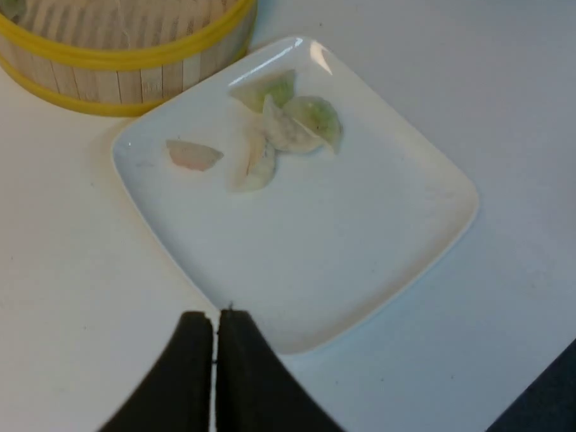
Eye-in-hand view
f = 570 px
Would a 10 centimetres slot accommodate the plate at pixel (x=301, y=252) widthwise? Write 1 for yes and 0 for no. 0
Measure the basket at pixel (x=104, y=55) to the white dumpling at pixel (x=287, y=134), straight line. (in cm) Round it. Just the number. 17
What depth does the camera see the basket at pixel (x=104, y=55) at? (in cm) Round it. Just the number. 45
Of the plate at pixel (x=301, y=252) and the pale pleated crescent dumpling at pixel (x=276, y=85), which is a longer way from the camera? pale pleated crescent dumpling
